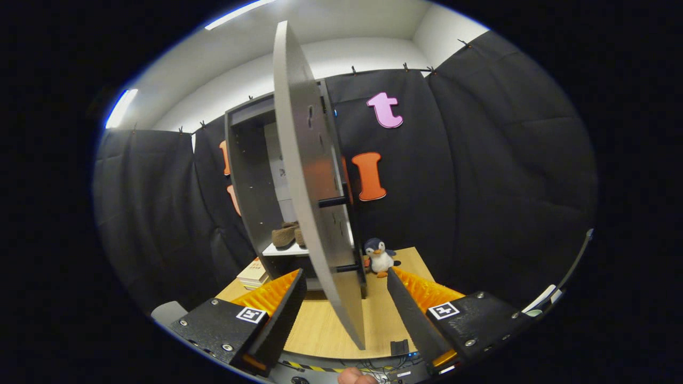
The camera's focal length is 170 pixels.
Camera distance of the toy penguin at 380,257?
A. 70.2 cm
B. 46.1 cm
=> A.
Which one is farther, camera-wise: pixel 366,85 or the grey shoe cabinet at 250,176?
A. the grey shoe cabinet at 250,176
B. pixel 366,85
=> B.
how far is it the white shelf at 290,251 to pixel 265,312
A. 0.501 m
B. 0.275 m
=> A.
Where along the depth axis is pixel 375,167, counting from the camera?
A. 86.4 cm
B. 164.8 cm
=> A.
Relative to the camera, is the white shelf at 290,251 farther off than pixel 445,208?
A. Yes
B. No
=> B.
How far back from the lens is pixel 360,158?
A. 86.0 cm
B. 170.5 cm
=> A.
